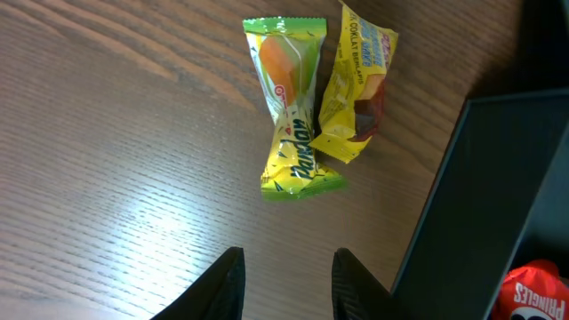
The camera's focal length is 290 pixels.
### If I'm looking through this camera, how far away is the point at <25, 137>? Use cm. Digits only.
19.5

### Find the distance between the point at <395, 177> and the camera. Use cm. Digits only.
23.4

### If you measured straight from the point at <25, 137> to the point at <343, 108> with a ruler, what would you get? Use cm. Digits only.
21.7

